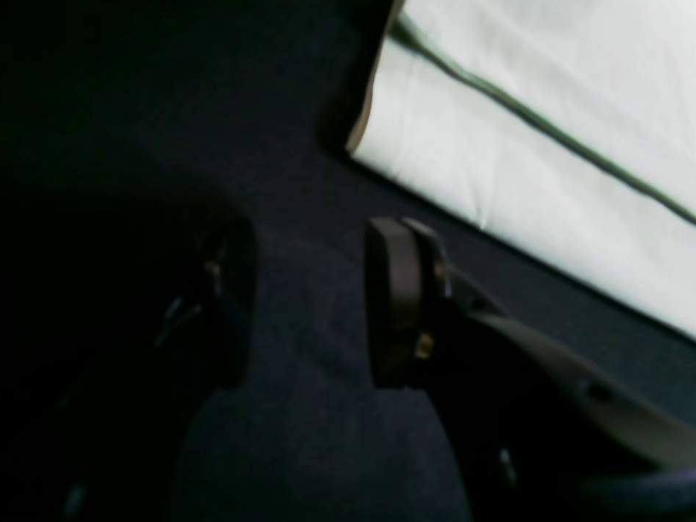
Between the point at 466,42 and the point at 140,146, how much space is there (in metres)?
0.15

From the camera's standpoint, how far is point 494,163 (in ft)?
0.60

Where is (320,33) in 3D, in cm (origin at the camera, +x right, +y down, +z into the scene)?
(-1.2, -9.4, 16.4)

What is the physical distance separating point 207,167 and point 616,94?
0.705 ft

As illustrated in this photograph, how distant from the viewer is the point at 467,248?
0.17m

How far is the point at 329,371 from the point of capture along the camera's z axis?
142mm

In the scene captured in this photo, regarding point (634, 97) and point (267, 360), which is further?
point (634, 97)

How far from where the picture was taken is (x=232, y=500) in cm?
12.5

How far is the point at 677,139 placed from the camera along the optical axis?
9.09 inches

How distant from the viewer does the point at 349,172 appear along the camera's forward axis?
0.16 meters

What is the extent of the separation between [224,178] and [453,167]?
0.318 feet

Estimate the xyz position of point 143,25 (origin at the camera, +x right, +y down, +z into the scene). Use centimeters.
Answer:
(-7.5, -8.7, 14.1)

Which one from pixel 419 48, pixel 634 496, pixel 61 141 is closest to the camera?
pixel 634 496

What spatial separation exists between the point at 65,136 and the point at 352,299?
0.373 feet

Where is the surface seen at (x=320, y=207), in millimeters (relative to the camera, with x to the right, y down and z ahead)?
(-11, -20, 151)

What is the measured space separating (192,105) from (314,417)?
0.395 feet

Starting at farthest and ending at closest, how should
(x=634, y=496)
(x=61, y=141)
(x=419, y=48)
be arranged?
(x=419, y=48)
(x=61, y=141)
(x=634, y=496)

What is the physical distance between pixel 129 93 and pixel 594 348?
0.22 metres

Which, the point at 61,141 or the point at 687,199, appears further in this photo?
the point at 687,199

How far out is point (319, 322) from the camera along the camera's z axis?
0.472ft

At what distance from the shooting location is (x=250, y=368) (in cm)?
13.3

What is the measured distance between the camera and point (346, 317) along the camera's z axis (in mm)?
147

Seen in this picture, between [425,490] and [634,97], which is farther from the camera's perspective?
[634,97]
